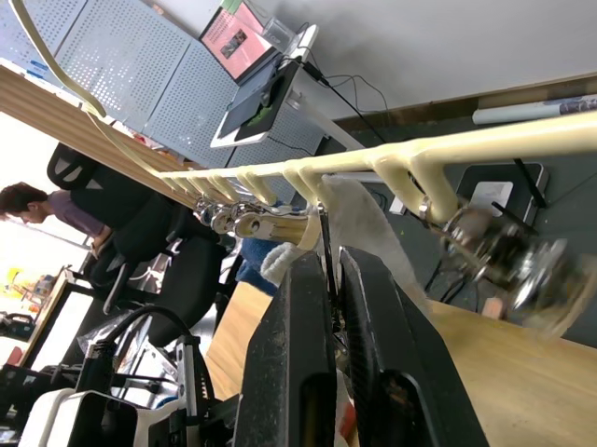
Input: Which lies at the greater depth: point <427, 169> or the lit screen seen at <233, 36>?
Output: The more distant is the lit screen seen at <233, 36>.
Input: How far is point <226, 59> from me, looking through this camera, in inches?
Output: About 53.7 in.
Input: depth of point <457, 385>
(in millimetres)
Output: 61 mm from the camera.
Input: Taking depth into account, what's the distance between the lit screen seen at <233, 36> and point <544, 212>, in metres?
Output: ~1.118 m
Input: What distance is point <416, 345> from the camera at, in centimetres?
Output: It's roughly 6.4 cm from the lens.
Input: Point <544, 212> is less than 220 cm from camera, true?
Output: yes
